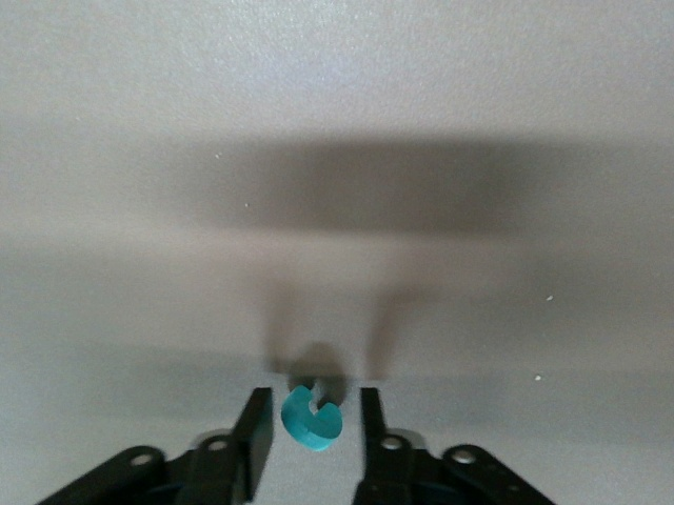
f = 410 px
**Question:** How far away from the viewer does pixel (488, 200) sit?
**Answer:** Approximately 13.5 cm

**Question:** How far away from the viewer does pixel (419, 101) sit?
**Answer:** Approximately 12.4 cm

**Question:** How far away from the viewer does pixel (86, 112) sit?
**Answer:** Approximately 12.8 cm

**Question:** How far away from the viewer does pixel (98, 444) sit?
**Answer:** Approximately 17.9 cm

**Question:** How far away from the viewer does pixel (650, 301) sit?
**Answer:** Approximately 14.7 cm

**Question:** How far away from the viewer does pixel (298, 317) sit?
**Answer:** Approximately 15.3 cm

